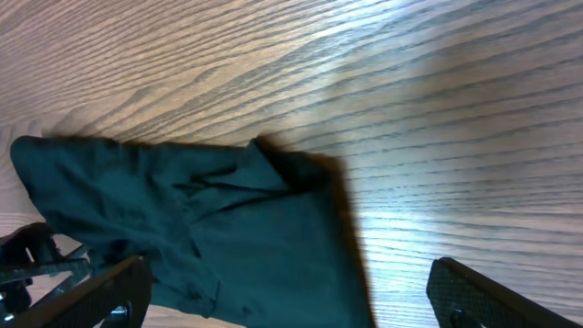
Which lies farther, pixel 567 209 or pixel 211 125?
pixel 211 125

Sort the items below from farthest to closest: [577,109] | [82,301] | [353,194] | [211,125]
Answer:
[211,125] > [353,194] > [577,109] > [82,301]

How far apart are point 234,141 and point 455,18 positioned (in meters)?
0.161

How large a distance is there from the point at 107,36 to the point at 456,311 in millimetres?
287

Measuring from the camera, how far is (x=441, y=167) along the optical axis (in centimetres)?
18.0

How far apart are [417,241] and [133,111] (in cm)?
25.3

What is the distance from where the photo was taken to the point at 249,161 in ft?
0.666

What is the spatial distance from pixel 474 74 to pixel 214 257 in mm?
226

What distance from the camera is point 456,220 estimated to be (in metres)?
0.190

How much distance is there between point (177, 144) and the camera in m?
0.257

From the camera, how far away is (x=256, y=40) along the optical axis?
0.628 ft

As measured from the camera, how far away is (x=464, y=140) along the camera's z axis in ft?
0.552

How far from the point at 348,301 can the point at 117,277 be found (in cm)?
19.1

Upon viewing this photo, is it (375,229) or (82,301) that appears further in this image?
(375,229)

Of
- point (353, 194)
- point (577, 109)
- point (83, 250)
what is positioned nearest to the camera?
point (577, 109)

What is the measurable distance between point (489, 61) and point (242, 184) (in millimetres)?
163

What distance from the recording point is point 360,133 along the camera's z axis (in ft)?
0.625

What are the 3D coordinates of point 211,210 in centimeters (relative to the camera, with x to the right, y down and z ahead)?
(-6.3, 3.7, 23.7)

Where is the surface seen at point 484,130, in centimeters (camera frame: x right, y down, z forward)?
(10.5, -1.9, 16.3)

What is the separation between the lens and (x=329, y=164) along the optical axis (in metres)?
0.208

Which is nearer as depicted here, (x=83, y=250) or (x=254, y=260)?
(x=254, y=260)

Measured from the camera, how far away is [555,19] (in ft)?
0.438

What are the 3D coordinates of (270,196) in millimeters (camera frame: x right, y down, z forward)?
(-14, 22, 208)
